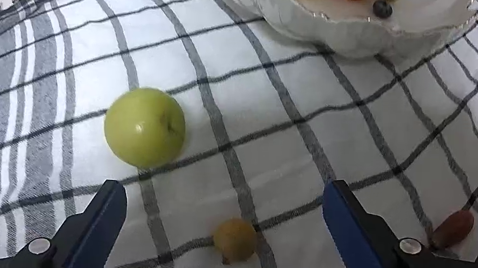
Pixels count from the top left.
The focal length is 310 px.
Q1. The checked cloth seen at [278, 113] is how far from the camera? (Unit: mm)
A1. Around 216 millimeters.

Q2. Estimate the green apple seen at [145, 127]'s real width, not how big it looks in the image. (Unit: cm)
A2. Close to 4.8 centimeters.

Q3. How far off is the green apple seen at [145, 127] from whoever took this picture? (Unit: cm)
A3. Roughly 16.4 centimeters.

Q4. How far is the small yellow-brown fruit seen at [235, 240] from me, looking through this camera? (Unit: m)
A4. 0.147 meters, roughly.

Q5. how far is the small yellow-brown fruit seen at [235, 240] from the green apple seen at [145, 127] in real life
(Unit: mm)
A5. approx 76 millimeters

